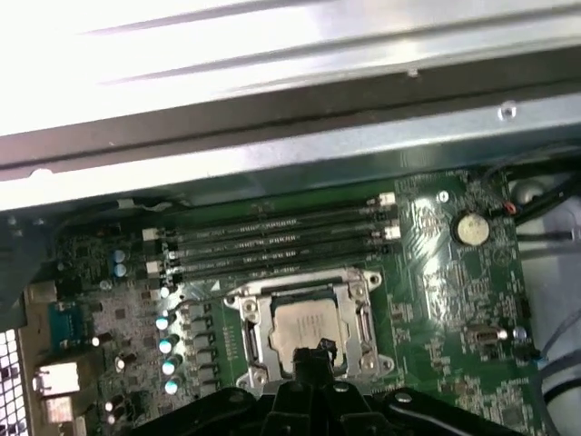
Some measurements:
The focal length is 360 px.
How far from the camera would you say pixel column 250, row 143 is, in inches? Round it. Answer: About 3 inches
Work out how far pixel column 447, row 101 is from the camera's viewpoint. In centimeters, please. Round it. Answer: About 9 centimeters
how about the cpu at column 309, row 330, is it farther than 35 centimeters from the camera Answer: No
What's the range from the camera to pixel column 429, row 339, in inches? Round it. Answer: About 9 inches
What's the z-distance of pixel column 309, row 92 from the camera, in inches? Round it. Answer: About 3 inches
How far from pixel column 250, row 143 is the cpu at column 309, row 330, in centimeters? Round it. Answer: About 17 centimeters
